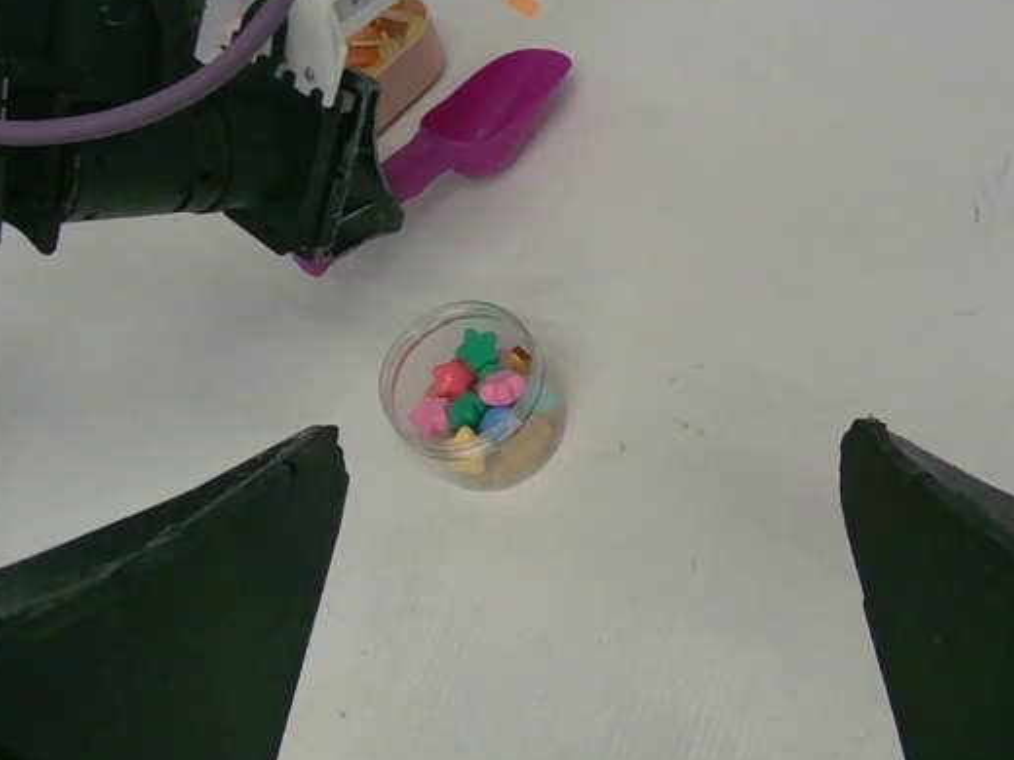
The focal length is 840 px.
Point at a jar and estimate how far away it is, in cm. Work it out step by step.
Pixel: (488, 458)
Edge pixels: (415, 320), (533, 473)
Span in the image = √((533 - 415)² + (473 - 320)²) = 193 px
True span ≈ 10.0 cm
Distance from the camera = focal length · true span / span in the image = 840 · 10.0 / 193 = 43.5 cm
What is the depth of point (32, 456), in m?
0.52
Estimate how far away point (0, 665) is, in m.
0.06
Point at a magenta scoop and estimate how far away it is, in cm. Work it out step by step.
Pixel: (476, 127)
Edge pixels: (453, 93), (510, 162)
Span in the image = √((510 - 453)² + (162 - 93)²) = 89 px
True span ≈ 5.8 cm
Distance from the camera = focal length · true span / span in the image = 840 · 5.8 / 89 = 54.7 cm
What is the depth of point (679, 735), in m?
0.37
